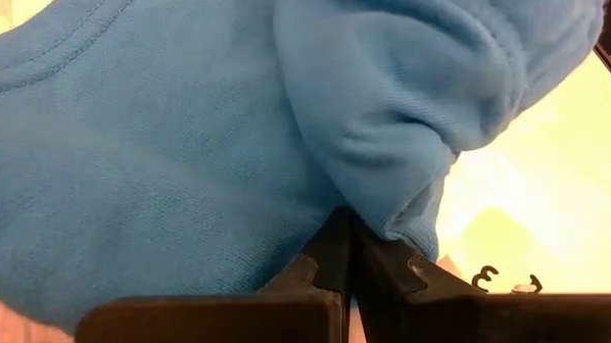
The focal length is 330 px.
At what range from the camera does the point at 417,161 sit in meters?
0.085

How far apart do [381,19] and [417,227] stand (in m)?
0.058

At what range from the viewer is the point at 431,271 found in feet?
0.215

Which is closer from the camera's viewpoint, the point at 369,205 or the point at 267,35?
the point at 369,205

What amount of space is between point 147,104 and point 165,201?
3.8 centimetres

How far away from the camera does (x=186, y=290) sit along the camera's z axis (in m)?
0.097

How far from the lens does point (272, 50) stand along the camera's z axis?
13.0cm

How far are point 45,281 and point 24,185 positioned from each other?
2.8cm

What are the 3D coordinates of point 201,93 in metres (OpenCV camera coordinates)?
(-0.038, -0.029, 0.122)

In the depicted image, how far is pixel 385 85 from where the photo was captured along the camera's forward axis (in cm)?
8.9

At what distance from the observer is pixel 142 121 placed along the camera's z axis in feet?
0.376

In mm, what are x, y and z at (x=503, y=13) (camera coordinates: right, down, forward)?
(53, -42, 86)

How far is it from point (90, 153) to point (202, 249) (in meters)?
0.047

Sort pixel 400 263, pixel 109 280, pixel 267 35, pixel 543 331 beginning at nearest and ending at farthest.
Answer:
pixel 543 331 → pixel 400 263 → pixel 109 280 → pixel 267 35

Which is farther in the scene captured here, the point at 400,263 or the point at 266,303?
the point at 400,263

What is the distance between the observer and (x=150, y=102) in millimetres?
117

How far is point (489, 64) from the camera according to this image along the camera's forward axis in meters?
0.084

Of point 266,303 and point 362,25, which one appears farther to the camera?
point 362,25

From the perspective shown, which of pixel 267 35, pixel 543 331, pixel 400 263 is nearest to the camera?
pixel 543 331

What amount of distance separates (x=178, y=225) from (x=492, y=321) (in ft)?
0.292

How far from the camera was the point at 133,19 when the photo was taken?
126 mm

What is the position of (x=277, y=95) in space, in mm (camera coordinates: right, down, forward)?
(-10, -28, 124)
